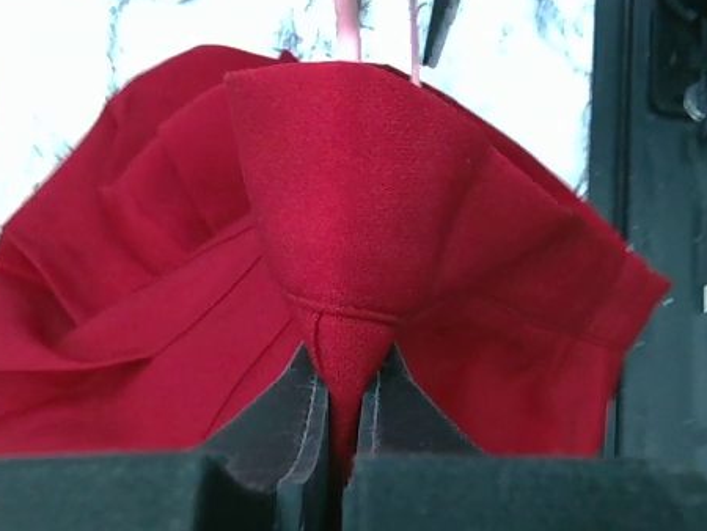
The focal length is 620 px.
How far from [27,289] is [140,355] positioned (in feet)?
0.25

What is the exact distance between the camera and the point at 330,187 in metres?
0.10

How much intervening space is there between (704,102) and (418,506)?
432mm

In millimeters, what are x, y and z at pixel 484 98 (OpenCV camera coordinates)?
(86, -109, 396)

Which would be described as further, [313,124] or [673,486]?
[313,124]

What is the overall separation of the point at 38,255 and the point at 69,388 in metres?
0.08

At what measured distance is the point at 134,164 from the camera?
34.4cm

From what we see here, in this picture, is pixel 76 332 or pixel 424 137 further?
pixel 76 332

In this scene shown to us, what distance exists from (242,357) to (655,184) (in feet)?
0.89

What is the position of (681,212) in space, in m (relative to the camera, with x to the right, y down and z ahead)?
(0.200, -0.032, 0.364)

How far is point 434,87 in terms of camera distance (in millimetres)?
399

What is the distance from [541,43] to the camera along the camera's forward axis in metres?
0.41

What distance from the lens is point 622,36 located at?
0.41m

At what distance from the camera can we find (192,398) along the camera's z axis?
28.3cm

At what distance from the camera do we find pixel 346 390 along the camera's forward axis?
100mm

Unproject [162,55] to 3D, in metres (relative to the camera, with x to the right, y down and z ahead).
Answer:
(-0.127, -0.140, 0.416)

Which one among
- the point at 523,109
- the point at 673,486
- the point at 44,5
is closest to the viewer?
the point at 673,486

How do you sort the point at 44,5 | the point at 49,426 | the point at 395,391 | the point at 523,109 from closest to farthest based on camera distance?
the point at 395,391 < the point at 49,426 < the point at 523,109 < the point at 44,5

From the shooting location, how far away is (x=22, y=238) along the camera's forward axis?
0.33 meters

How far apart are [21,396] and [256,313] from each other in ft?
0.37

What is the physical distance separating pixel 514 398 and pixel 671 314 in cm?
11.9

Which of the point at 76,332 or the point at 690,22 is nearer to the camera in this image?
the point at 76,332

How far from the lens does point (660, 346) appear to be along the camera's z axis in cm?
33.8
